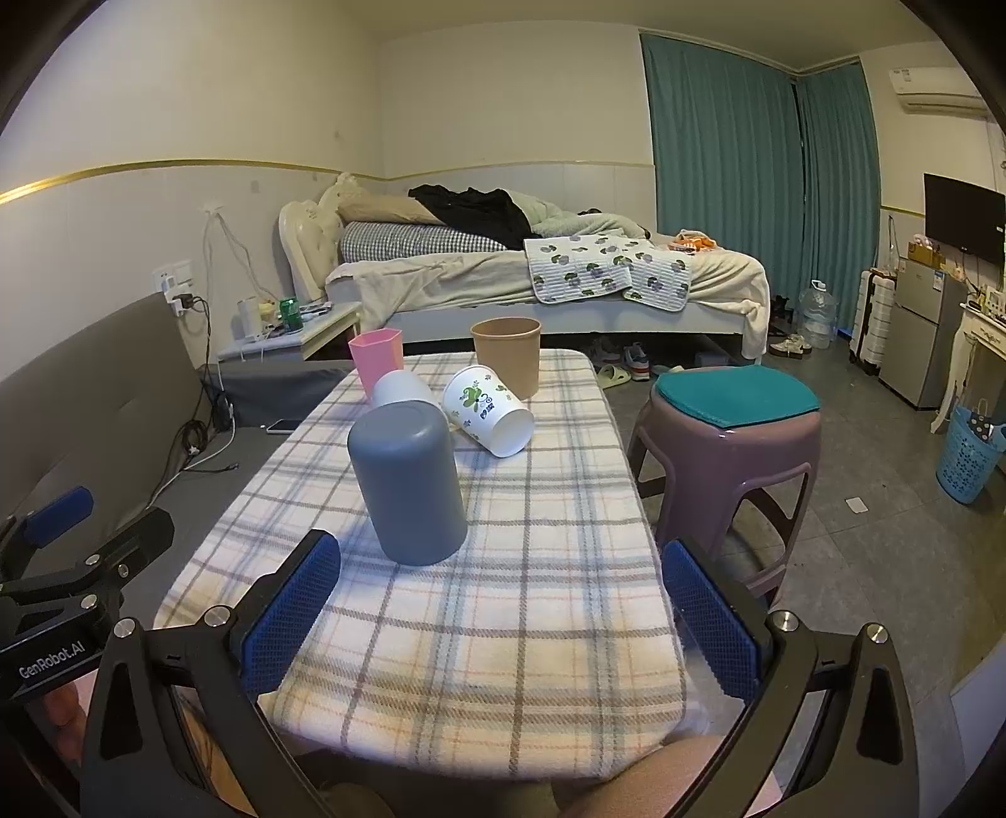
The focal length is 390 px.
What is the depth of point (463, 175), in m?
2.474
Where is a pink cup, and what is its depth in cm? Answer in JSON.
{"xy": [375, 360], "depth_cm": 44.4}
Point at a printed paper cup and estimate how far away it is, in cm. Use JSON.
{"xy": [488, 409], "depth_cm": 35.3}
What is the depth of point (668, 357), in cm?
178.2
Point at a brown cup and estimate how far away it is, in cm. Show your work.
Pixel: (507, 356)
Opposite edges: (476, 358), (539, 358)
Span in pixels = 539 - 476 = 63 px
True span: about 7.6 cm
Depth = focal length * true span / span in pixels = 390 * 7.6 / 63 = 47.0 cm
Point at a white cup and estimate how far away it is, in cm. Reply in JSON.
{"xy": [403, 389], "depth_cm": 36.5}
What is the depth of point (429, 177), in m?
2.481
